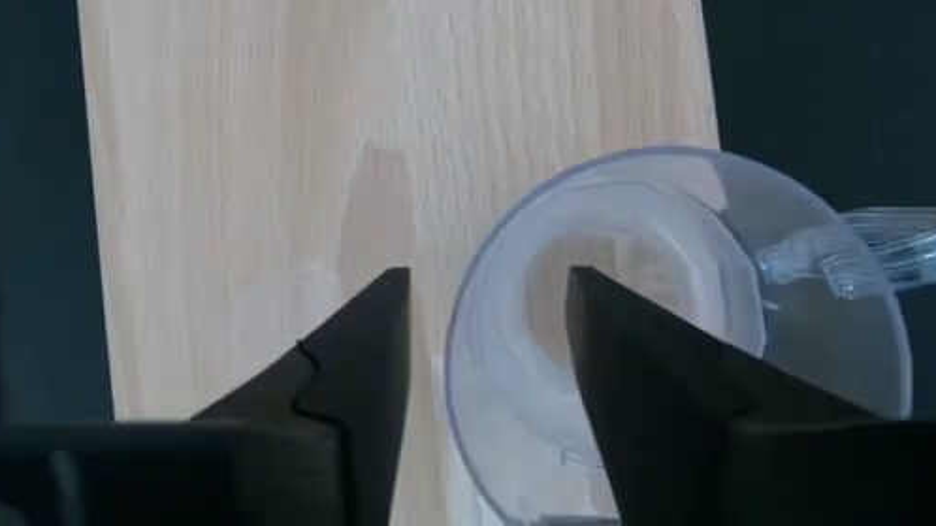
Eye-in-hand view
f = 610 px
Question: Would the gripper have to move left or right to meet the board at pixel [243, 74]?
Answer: left

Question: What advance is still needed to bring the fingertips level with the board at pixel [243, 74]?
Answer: 9.9 cm

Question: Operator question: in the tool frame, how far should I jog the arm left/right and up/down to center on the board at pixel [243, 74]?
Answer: left by 7.2 cm / up by 2.5 cm

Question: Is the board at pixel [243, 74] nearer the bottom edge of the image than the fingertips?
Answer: no

